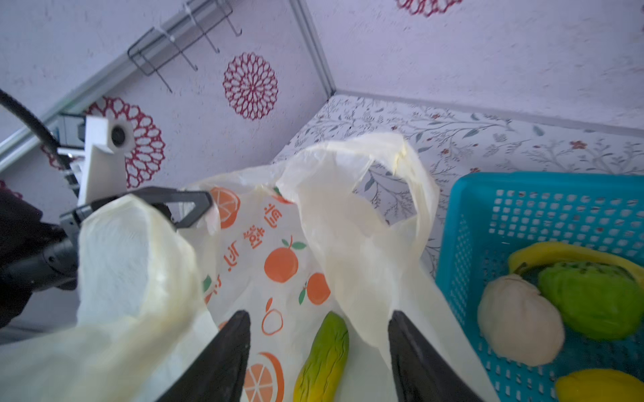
For a narrow frame that holds only half the photo, right or left, which half should go in so the cream ball near (x=519, y=320) is excluded?
(1) right
(2) left
2
If the robot was trying to centre the cream ball near (x=519, y=320), did its aim overshoot to the left?
(1) no
(2) yes
2
